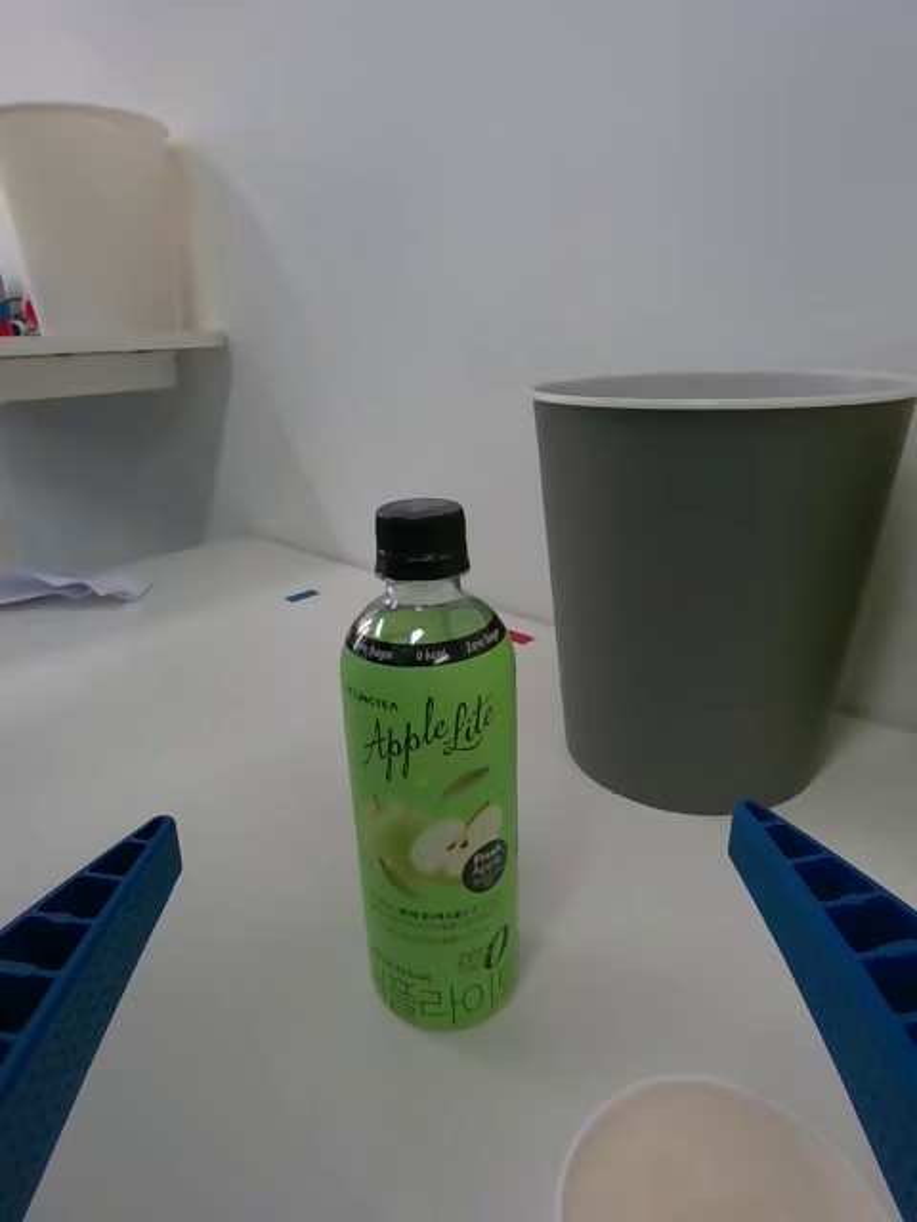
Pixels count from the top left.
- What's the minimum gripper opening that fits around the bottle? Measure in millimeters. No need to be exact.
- About 61 millimetres, judging by the image.
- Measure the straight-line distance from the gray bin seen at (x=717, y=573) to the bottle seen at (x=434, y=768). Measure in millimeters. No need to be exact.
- Roughly 189 millimetres in a straight line.
